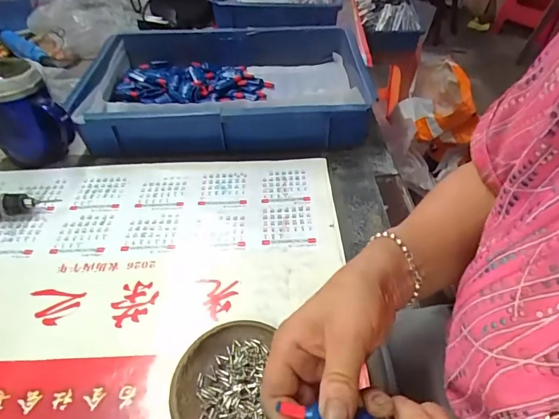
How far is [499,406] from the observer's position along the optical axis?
23.6 centimetres

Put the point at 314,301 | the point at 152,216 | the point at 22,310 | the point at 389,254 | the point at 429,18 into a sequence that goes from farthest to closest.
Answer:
the point at 429,18 > the point at 152,216 > the point at 22,310 > the point at 389,254 > the point at 314,301

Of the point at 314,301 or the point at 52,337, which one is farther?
the point at 52,337

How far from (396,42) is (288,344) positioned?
3.953ft

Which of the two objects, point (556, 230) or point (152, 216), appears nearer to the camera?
point (556, 230)

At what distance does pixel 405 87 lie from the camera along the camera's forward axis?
1519mm

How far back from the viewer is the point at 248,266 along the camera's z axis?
438mm

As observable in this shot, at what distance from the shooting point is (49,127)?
1.840 ft

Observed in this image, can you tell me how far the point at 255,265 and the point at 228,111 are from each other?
0.214 meters

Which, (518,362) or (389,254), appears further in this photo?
(389,254)

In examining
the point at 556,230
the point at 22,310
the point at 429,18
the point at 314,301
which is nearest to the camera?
the point at 556,230

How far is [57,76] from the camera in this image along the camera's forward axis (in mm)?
643

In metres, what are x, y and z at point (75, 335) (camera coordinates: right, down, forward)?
(-0.198, 0.123, 0.386)

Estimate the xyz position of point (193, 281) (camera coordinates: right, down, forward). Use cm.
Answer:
(-9.2, 7.7, 42.7)

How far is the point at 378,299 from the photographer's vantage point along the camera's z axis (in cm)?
26.7

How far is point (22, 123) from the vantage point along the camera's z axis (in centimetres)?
55.0

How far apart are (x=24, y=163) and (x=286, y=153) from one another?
38.4 cm

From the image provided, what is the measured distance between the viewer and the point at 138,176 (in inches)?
21.46

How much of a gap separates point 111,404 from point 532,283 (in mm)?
333

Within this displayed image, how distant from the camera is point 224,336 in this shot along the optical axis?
367 millimetres

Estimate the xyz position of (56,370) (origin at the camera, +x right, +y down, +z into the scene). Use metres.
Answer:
(-0.201, 0.145, 0.361)

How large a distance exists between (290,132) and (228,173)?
10.8cm

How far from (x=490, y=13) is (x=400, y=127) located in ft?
5.430
